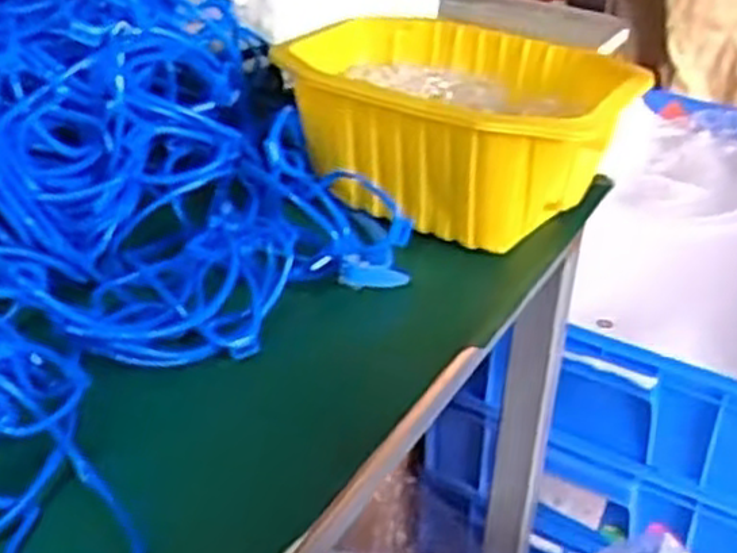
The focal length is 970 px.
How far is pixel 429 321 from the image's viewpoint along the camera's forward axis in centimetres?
67.0

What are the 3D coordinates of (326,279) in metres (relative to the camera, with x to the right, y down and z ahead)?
(-0.028, 0.002, 0.644)

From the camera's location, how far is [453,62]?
807 mm

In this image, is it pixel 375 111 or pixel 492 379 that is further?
pixel 492 379

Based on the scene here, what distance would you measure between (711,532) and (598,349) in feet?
0.707

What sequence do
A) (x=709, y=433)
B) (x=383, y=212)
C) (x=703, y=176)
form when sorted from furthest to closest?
(x=703, y=176) → (x=709, y=433) → (x=383, y=212)

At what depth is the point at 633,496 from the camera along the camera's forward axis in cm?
98.4

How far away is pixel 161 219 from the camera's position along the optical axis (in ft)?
2.315

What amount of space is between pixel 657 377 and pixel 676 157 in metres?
0.535

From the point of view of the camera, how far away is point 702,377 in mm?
881

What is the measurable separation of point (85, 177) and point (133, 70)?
91mm

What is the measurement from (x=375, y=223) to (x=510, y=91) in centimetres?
14.9

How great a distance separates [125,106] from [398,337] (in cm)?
24.3

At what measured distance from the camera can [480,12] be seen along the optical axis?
1491mm

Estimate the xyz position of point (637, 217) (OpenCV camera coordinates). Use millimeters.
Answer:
(325, -72, 1165)

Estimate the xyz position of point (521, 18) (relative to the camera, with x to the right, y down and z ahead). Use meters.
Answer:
(0.237, -0.401, 1.498)

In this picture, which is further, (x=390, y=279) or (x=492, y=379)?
(x=492, y=379)

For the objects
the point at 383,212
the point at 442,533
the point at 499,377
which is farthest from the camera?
the point at 442,533

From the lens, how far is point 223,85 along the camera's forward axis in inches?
28.44

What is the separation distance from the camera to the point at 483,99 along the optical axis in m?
0.751

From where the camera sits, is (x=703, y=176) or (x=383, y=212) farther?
(x=703, y=176)

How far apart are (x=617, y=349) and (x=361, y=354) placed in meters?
0.346

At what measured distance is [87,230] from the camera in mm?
638
